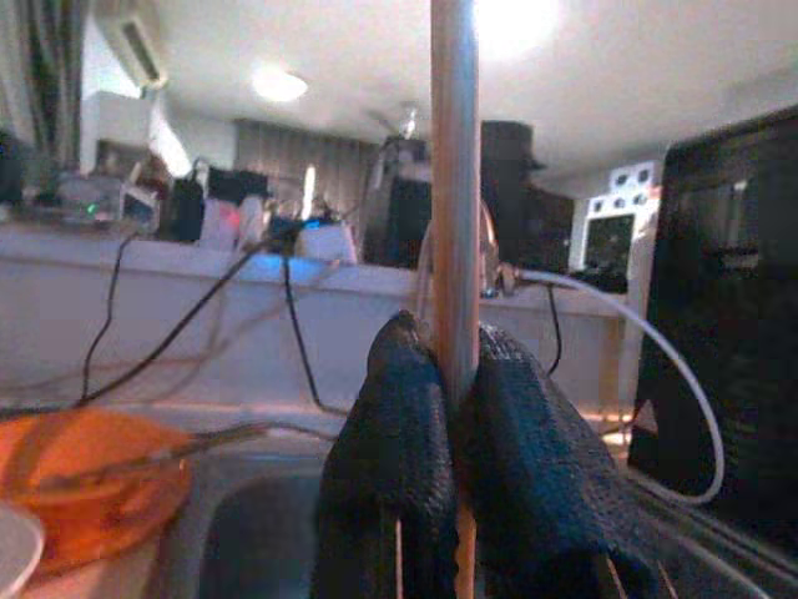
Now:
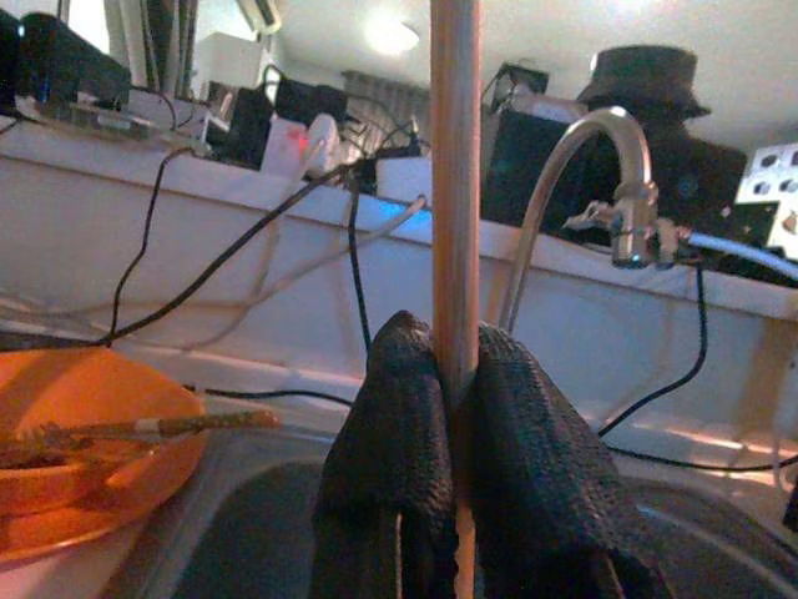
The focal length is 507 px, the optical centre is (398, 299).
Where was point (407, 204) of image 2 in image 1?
[328, 262]
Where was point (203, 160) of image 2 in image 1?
[152, 241]
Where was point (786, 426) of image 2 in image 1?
[625, 397]
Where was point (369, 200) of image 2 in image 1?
[298, 262]
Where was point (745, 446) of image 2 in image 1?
[605, 417]
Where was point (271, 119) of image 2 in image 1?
[203, 200]
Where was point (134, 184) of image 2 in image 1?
[93, 267]
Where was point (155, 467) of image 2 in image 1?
[158, 492]
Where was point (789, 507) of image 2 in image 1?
[629, 455]
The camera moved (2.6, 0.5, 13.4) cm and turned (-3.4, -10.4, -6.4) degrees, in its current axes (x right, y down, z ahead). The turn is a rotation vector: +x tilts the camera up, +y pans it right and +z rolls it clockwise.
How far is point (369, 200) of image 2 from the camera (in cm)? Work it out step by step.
Same point in image 1: (298, 262)
Lens distortion: small
With the camera's turn undone = (298, 262) rotated by (3.4, 10.4, 6.4) degrees = (397, 227)
Shift in x = 397 − 369 = 28 px
Pixels from centre = 397 − 398 = -1 px
Depth = (focal length × move right − pixels from centre × move ahead) ÷ shift = (507 × 2.6 − (-1) × 13.4) ÷ 28 = (1318.2 − (-13.4)) ÷ 28 = 1331.6 ÷ 28 = 47.6 cm
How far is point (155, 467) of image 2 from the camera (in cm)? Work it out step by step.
Same point in image 1: (158, 492)
Lens distortion: small
With the camera's turn undone = (158, 492) rotated by (3.4, 10.4, 6.4) degrees = (250, 426)
Shift in x = 250 − 155 = 95 px
Pixels from centre = 250 − 398 = -148 px
Depth = (focal length × move right − pixels from centre × move ahead) ÷ shift = (507 × 2.6 − (-148) × 13.4) ÷ 95 = (1318.2 − (-1983.2)) ÷ 95 = 3301.4 ÷ 95 = 34.8 cm
